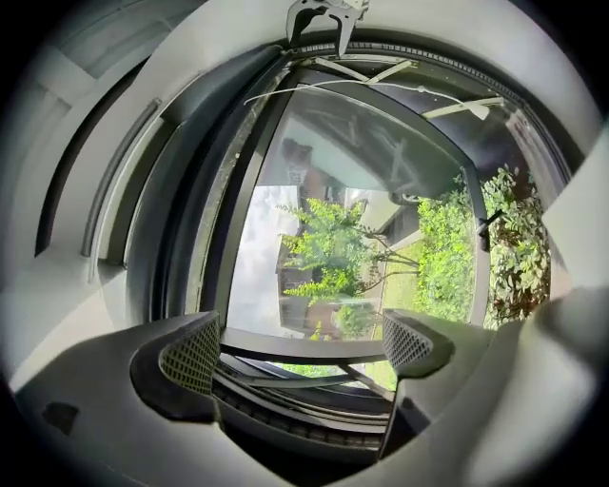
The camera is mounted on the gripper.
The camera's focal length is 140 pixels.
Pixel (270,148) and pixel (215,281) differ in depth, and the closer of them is pixel (215,281).
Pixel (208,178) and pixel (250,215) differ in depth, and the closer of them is pixel (208,178).
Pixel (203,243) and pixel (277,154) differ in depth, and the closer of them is pixel (203,243).
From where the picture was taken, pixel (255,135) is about 22.4 cm away.
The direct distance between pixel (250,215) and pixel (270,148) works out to 14.5 cm.
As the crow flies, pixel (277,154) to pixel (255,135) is 5.5 cm.
